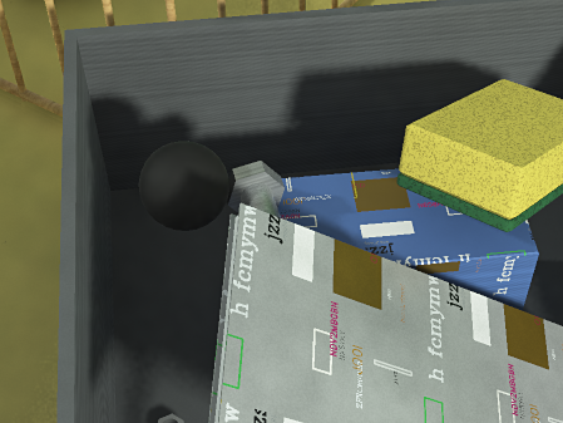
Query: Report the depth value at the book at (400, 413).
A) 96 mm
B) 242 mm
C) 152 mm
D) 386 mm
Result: D
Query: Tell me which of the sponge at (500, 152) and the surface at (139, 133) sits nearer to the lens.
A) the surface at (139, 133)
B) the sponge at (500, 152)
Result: B
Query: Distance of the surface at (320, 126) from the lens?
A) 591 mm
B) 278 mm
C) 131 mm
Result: A
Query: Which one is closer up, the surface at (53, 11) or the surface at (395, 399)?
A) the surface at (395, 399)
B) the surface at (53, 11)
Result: A
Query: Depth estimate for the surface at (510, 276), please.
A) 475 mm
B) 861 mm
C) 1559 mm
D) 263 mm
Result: A
